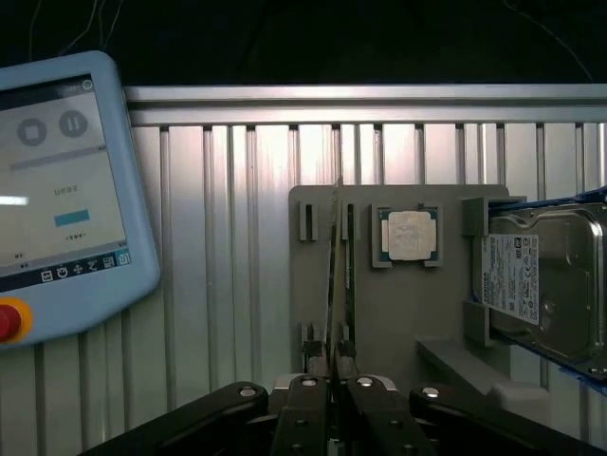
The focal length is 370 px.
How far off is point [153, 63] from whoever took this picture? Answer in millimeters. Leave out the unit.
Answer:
1160
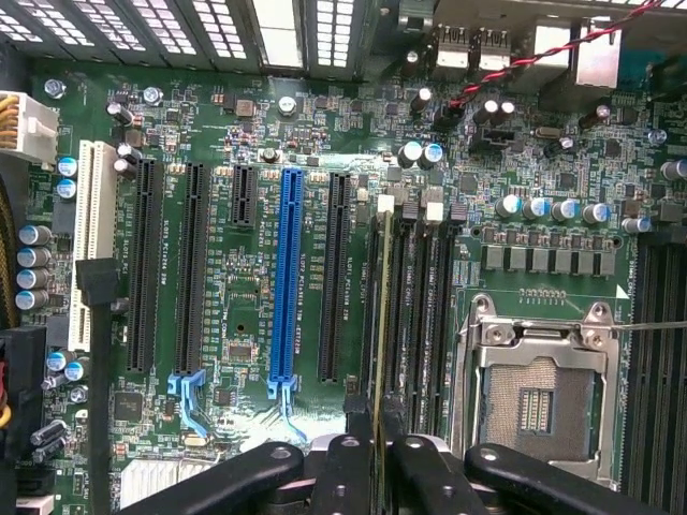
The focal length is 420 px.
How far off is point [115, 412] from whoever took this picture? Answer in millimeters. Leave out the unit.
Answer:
185
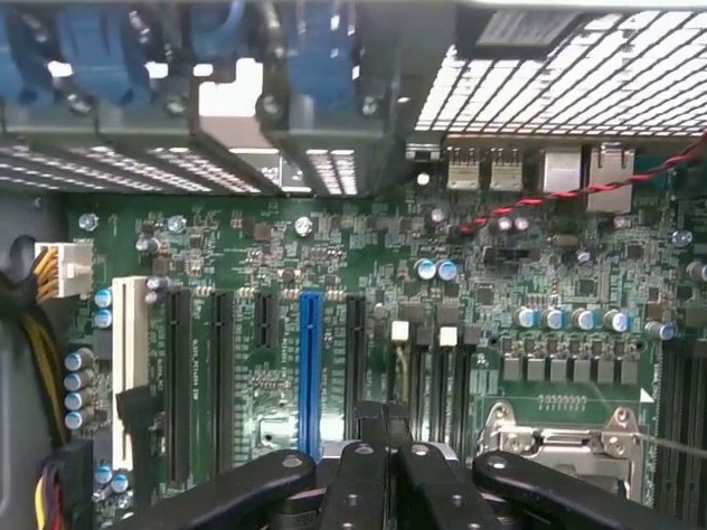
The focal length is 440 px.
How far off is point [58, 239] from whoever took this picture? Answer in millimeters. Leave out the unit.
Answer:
203
